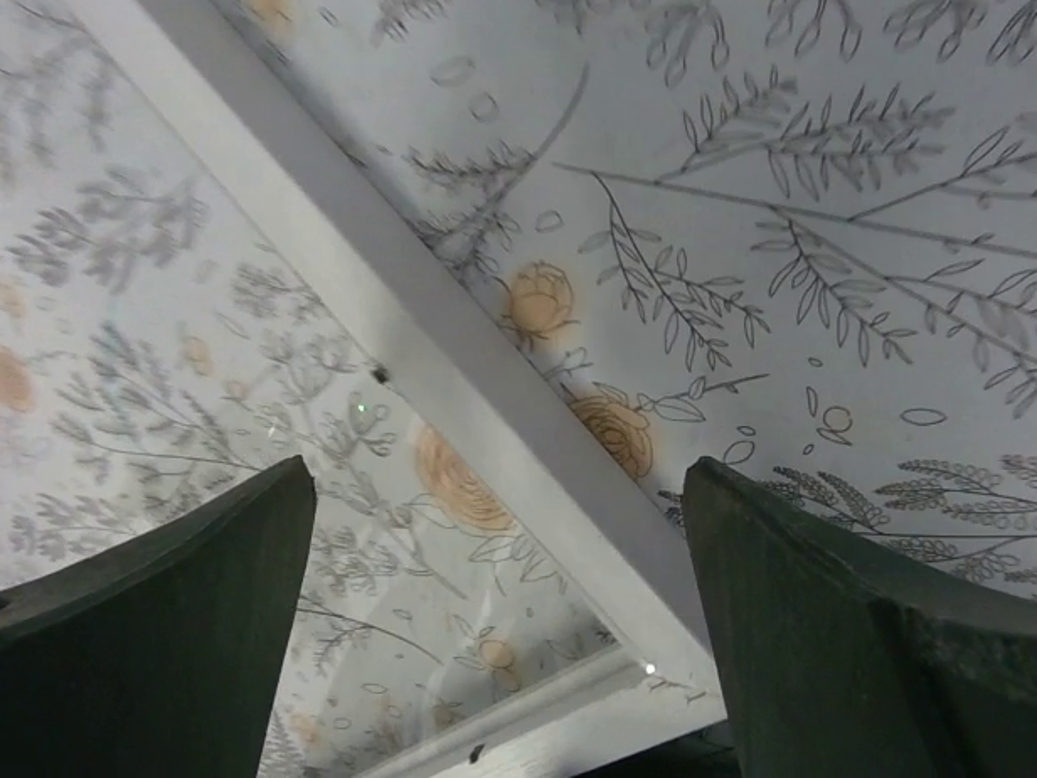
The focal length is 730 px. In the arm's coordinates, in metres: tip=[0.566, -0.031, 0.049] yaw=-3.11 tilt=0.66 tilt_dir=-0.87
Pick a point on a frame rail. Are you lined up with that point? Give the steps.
Frame rail: pixel (453, 357)
Where the gripper would land if it went straight down: (547, 421)
Gap right in the image ≈ -0.022 m
Gap up in the image ≈ 0.015 m
Image right, in the arm's axes = (cos(yaw), sin(yaw)) = (cos(-3.11), sin(-3.11)) = (-1.000, -0.032)
Image up, in the arm's axes = (-sin(yaw), cos(yaw)) = (0.032, -1.000)
Move = gap right × image right + gap up × image up = -0.022 × (-1.000, -0.032) + 0.015 × (0.032, -1.000) = (0.022, -0.014) m
Goal = tip + move = (0.566, -0.031) + (0.022, -0.014) = (0.588, -0.045) m
Distance to move = √(0.022² + (-0.014)²) = 0.026 m
Lined up (within 0.02 m)? 0.026 ≥ 0.02, so no
